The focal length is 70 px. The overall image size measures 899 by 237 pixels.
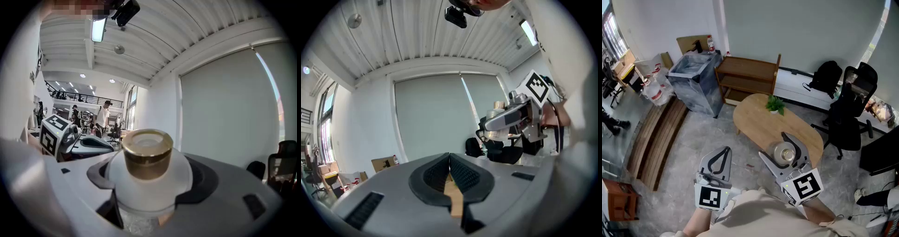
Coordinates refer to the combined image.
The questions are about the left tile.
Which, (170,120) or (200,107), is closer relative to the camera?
(200,107)

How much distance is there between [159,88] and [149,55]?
1.006 meters

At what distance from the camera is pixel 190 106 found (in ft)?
4.397

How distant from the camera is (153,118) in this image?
2.170m

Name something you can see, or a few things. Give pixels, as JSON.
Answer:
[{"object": "distant people", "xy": [99, 116]}]

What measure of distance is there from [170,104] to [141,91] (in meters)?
2.248

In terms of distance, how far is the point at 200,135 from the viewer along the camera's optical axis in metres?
1.095

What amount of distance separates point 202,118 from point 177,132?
0.555 metres

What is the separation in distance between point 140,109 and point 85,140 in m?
3.066

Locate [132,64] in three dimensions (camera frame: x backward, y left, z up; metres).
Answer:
(-1.749, 0.495, 1.572)

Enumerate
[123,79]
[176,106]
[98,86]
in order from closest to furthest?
[176,106], [123,79], [98,86]

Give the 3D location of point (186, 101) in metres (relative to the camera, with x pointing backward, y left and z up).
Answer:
(-1.443, -0.826, 0.362)

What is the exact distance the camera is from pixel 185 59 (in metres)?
1.240

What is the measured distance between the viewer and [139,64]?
1781 mm

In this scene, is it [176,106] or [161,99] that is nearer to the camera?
[176,106]

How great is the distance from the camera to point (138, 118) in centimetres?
316.5

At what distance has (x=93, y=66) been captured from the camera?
1452 mm

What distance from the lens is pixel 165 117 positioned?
1694 millimetres
